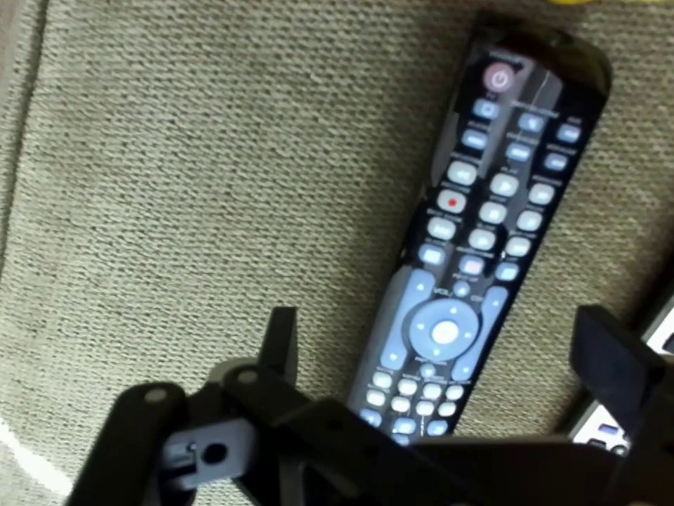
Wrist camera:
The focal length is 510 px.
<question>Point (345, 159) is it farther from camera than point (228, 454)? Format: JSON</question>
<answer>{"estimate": true}</answer>
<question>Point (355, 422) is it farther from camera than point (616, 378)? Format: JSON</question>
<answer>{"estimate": false}</answer>
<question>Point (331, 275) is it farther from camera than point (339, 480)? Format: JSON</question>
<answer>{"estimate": true}</answer>
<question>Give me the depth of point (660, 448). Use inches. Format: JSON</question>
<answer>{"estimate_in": 3.3}</answer>
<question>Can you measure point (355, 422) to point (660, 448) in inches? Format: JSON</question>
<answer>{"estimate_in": 2.0}</answer>
